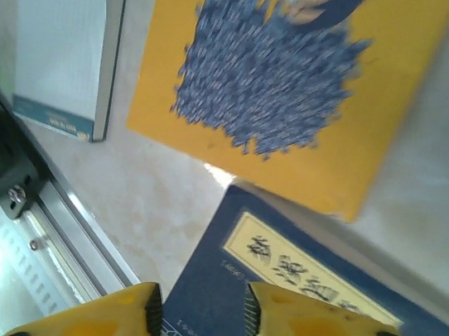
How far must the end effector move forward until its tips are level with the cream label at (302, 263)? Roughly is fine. Around 7 cm.
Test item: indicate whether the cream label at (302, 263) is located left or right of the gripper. Right.
